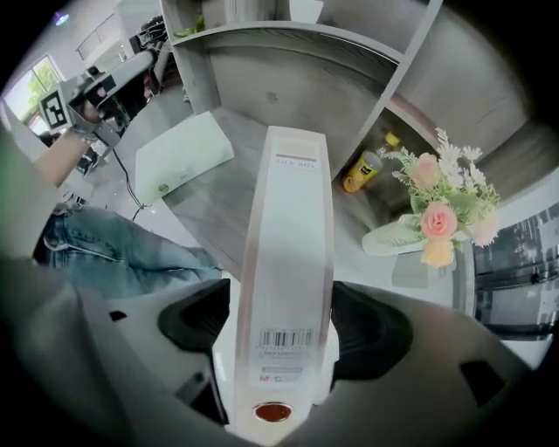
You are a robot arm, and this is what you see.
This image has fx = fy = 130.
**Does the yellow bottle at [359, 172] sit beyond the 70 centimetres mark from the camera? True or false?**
False

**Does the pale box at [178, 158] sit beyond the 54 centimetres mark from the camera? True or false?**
False

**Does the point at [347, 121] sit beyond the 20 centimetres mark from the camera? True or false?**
True

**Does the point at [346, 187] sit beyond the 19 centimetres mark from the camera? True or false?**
True

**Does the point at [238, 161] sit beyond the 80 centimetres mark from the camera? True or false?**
False

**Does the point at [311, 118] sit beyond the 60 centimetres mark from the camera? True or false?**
False

